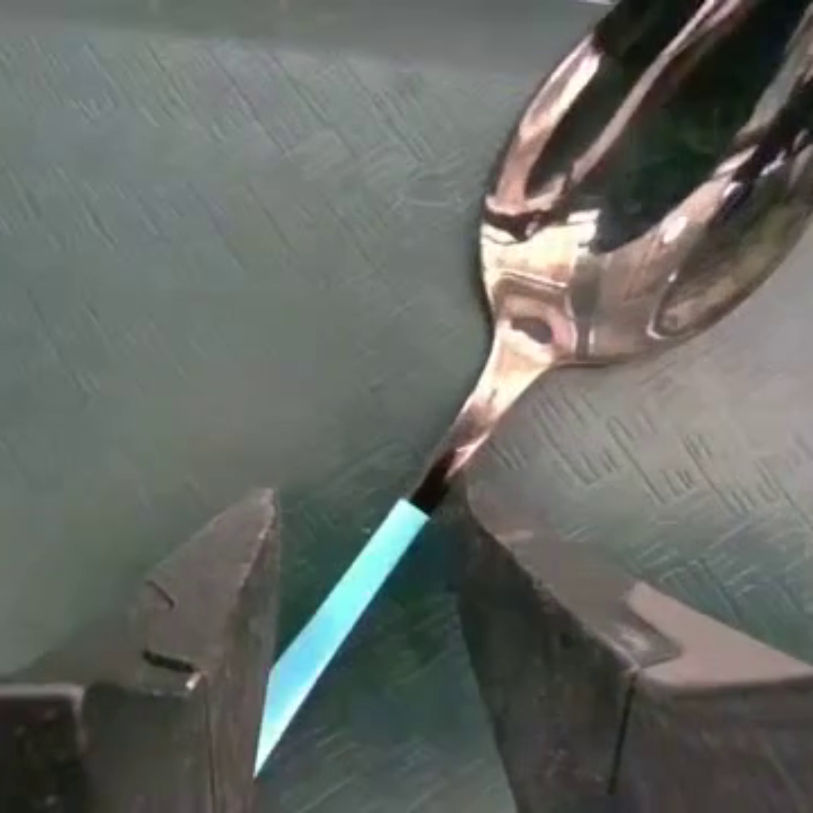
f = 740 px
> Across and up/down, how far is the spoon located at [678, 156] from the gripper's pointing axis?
44 mm right, then 52 mm up
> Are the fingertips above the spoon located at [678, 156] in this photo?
no
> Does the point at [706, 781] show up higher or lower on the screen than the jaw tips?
lower
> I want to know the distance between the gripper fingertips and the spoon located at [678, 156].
71 mm
